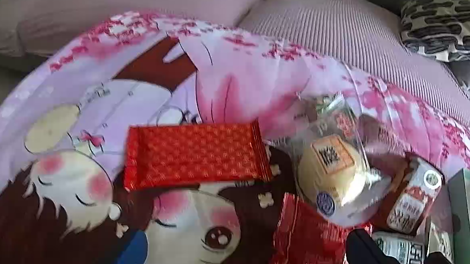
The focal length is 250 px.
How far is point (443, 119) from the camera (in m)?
0.307
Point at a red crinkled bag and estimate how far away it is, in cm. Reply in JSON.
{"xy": [306, 254], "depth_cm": 14.1}
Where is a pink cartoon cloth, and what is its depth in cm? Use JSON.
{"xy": [85, 206], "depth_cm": 16.7}
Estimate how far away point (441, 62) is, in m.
0.409
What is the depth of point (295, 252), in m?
0.144
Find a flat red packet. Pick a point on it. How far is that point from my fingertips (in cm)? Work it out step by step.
Where the fingertips would meet: pixel (244, 225), depth ~ 13.1 cm
Flat red packet: pixel (195, 156), depth ~ 19.9 cm
Forward = object depth - fingertip depth = 19.9 - 13.1 = 6.8 cm
Right of the fingertips ~ -4.0 cm
Down from the fingertips ~ -3.9 cm
Total distance = sqrt(forward**2 + right**2 + down**2) = sqrt(6.8**2 + (-4.0)**2 + (-3.9)**2) = 8.8 cm
